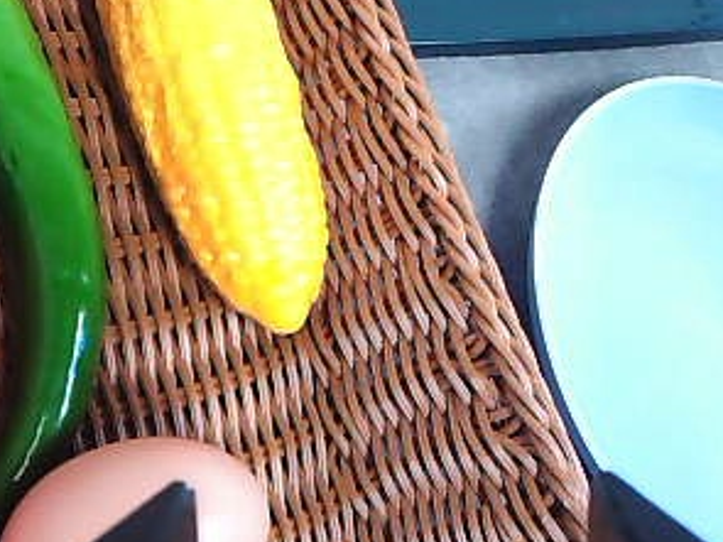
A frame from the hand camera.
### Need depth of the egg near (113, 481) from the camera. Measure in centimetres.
It's roughly 24.9 centimetres from the lens.

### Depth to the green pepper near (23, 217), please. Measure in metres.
0.272 metres from the camera.

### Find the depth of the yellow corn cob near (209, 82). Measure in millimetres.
About 288 millimetres.

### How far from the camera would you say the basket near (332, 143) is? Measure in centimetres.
Maybe 31.9 centimetres.

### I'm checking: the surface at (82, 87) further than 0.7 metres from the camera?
no

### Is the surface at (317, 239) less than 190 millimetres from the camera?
no

